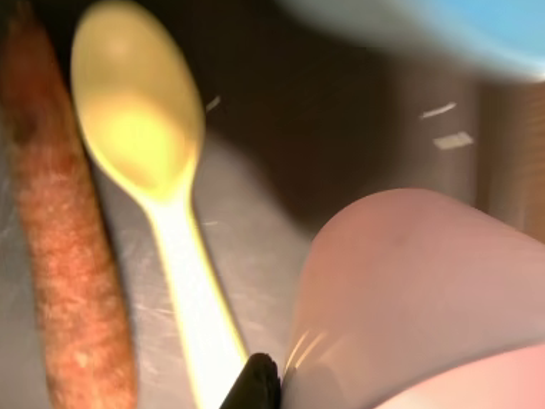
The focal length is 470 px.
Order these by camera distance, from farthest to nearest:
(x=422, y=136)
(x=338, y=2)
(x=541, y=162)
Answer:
1. (x=541, y=162)
2. (x=422, y=136)
3. (x=338, y=2)

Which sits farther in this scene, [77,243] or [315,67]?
[315,67]

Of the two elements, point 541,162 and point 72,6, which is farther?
point 541,162

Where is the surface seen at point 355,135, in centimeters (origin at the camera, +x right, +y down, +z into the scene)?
(2.9, -2.4, 16.1)

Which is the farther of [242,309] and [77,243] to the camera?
[242,309]

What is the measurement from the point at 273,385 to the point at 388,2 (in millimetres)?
125

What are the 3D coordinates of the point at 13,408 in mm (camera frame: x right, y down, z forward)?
(-89, 70, 158)

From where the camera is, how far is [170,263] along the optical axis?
14.5 cm

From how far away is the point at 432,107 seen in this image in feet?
0.542

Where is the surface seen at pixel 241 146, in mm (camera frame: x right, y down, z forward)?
(-10, -19, 151)

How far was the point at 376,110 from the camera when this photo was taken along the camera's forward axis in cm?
16.0

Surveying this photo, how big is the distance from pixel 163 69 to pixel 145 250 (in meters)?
0.058

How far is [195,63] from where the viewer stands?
13.9cm

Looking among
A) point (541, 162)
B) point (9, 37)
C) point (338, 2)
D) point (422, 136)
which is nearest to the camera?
point (9, 37)

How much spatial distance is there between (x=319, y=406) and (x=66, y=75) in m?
0.106

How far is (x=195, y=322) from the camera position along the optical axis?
0.507 feet

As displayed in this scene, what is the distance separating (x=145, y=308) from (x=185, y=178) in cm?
4.9

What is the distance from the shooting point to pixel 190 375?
0.165 m

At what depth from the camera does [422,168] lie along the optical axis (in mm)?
171

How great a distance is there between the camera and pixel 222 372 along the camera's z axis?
0.165 meters

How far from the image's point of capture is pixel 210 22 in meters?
0.137

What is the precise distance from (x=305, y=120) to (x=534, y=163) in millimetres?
104

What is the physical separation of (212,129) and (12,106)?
0.055m
